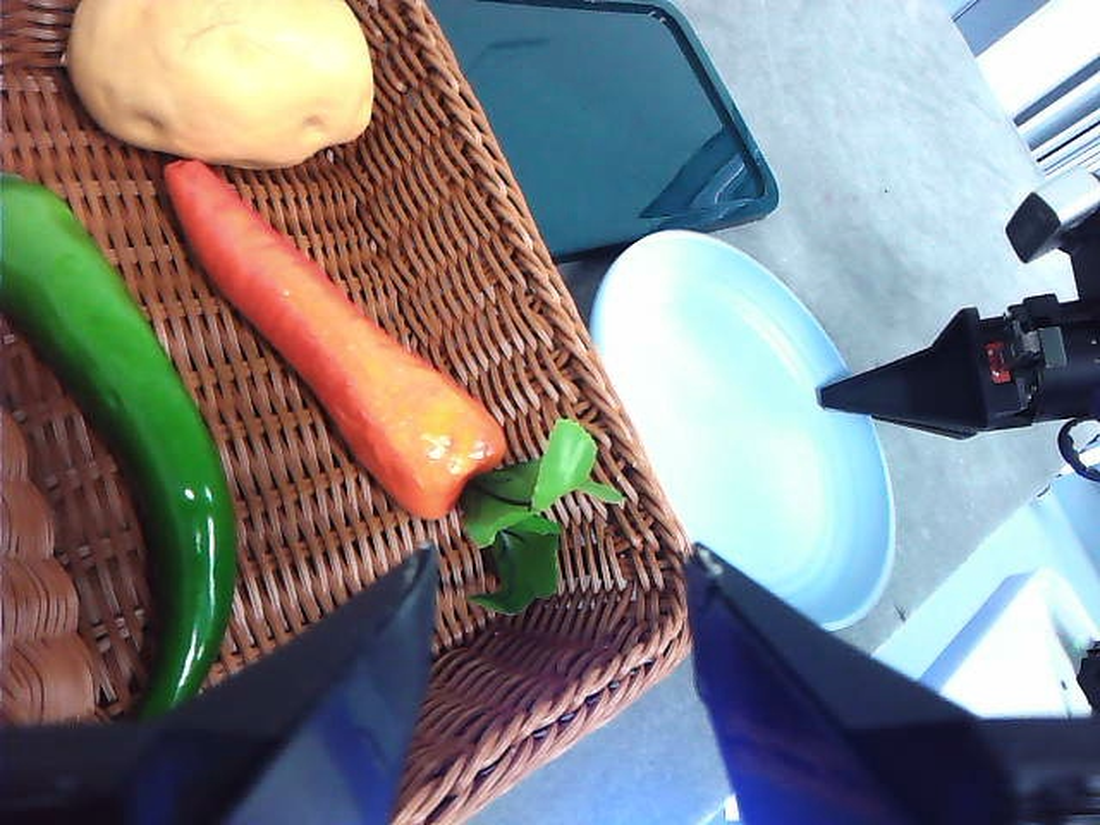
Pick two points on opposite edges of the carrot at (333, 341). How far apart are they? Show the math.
Actual size ≈ 14.0 cm
Edge pixels: (167, 166), (466, 481)
Size in pixels = √((466 − 167)² + (481 − 166)²) = 434 px
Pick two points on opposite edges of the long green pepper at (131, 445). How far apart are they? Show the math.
Actual size ≈ 13.9 cm
Edge pixels: (43, 188), (208, 669)
Size in pixels = √((208 − 43)² + (669 − 188)²) = 509 px
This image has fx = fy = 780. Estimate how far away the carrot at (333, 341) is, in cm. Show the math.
Distance = focal length × actual size ÷ size in pixels = 780 × 14.0 ÷ 434 = 25.2 cm
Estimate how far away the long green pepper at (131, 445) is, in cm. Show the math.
Distance = focal length × actual size ÷ size in pixels = 780 × 13.9 ÷ 509 = 21.3 cm
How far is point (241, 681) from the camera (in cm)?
7.8
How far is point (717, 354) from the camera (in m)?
0.419
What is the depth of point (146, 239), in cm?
25.9
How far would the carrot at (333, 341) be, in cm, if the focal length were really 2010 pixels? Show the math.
Distance = focal length × actual size ÷ size in pixels = 2010 × 14.0 ÷ 434 = 64.8 cm
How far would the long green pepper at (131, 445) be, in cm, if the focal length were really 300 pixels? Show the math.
Distance = focal length × actual size ÷ size in pixels = 300 × 13.9 ÷ 509 = 8.2 cm
